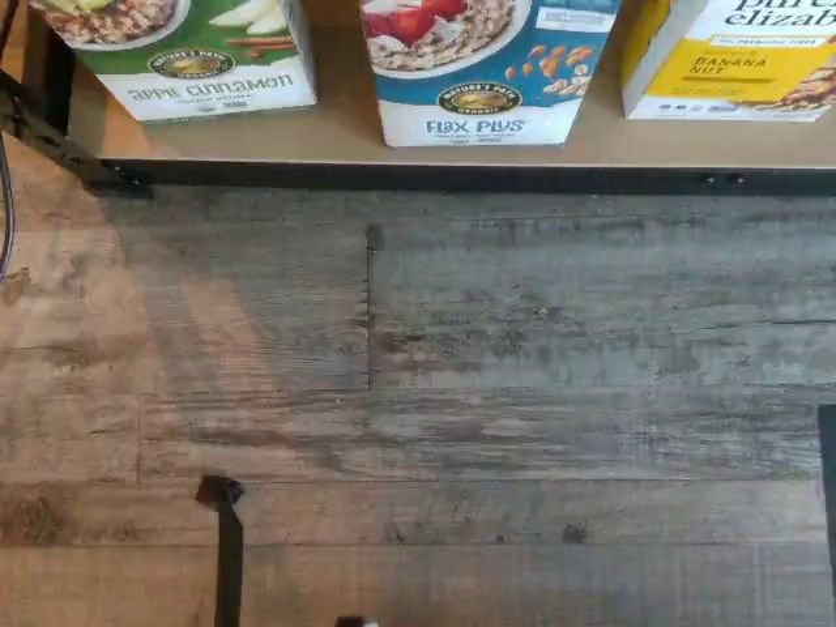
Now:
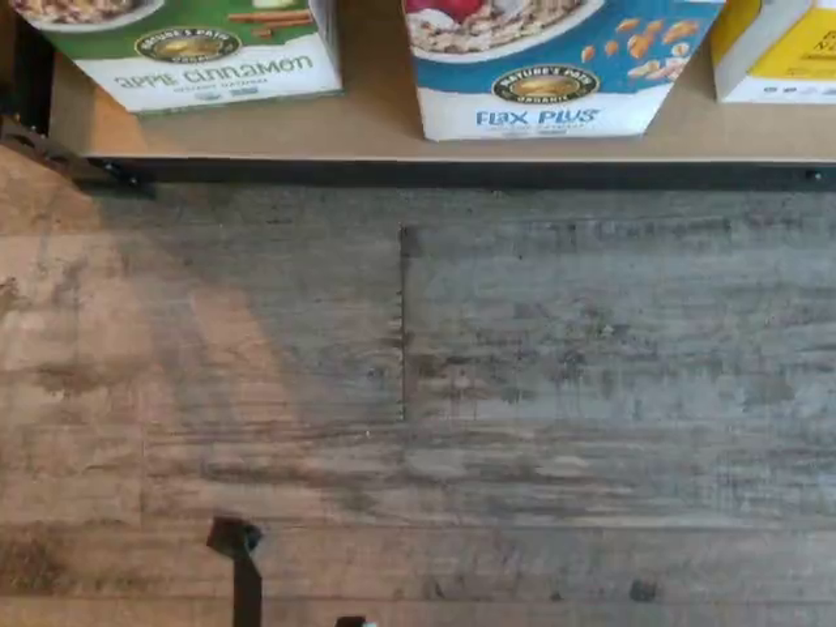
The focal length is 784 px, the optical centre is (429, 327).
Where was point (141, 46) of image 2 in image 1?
[154, 63]
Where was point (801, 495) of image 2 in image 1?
[707, 450]
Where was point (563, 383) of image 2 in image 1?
[506, 357]
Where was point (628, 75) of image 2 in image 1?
[544, 91]
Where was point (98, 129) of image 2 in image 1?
[109, 136]
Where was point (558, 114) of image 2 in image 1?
[492, 124]
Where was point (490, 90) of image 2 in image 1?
[436, 102]
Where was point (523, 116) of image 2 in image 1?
[464, 126]
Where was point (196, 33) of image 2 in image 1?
[199, 54]
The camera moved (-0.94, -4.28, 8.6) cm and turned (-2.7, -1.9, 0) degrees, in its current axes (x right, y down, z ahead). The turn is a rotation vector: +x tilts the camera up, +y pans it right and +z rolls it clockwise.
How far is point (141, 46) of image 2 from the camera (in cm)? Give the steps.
Match in image 1: (154, 63)
Lens distortion: small
Corrected for the turn = (154, 63) rotated by (2.7, 1.9, 0) degrees = (178, 24)
Parallax in x = 178 − 141 = 37 px
Pixels from centre = 178 − 429 = -251 px
Depth = (focal length × move right − pixels from centre × move ahead) / parallax = (784 × (-0.94) − (-251) × 8.6) / 37 = (-736.96 − (-2158.6)) / 37 = 1421.64 / 37 = 38.4 cm
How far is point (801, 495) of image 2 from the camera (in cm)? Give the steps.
Match in image 1: (707, 450)
Lens distortion: small
Corrected for the turn = (707, 450) rotated by (2.7, 1.9, 0) degrees = (735, 414)
Parallax in y = 414 − 495 = -81 px
Pixels from centre = 414 − 327 = 87 px
Depth = (focal length × move down − pixels from centre × move ahead) / parallax = (784 × (-4.28) − 87 × 8.6) / (-81) = (-3355.52 − 748.2) / (-81) = -4103.72 / (-81) = 50.7 cm
